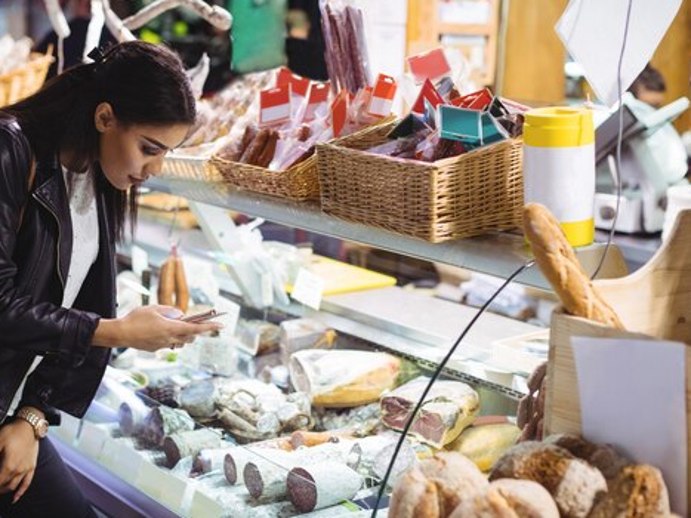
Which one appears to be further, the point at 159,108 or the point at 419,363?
the point at 419,363

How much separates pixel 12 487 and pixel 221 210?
46.4 inches

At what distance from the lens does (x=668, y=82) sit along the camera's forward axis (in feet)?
24.5

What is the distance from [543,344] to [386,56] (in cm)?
465

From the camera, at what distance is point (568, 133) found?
6.47 feet

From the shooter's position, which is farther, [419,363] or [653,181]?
[653,181]

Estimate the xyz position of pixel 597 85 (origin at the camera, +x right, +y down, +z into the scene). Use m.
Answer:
(0.47, -0.33, 2.11)

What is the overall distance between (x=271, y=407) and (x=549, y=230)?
134 cm

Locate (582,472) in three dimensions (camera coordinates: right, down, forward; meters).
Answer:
(0.33, 0.30, 1.58)

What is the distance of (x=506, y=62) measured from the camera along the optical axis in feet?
25.4

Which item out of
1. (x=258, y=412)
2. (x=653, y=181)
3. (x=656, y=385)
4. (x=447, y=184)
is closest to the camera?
(x=656, y=385)

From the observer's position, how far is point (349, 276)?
3377 millimetres

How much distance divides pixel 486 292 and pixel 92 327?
2361 millimetres

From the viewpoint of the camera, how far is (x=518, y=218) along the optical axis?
2262 millimetres

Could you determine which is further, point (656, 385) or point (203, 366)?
point (203, 366)

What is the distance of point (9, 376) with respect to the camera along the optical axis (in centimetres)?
235

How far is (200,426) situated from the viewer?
2.89 m

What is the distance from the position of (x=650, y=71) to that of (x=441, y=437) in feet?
14.6

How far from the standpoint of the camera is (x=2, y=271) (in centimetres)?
215

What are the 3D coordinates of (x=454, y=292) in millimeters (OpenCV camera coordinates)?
(460, 140, 4719)

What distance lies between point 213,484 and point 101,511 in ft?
1.43

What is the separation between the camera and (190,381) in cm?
311

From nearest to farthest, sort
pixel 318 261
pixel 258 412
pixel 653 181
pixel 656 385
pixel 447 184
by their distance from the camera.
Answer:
pixel 656 385
pixel 447 184
pixel 258 412
pixel 318 261
pixel 653 181
